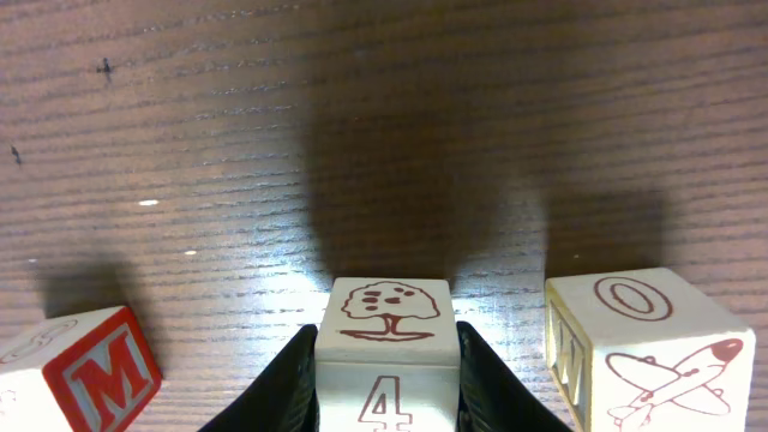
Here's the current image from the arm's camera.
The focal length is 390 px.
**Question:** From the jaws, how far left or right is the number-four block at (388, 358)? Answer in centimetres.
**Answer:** right 0.2

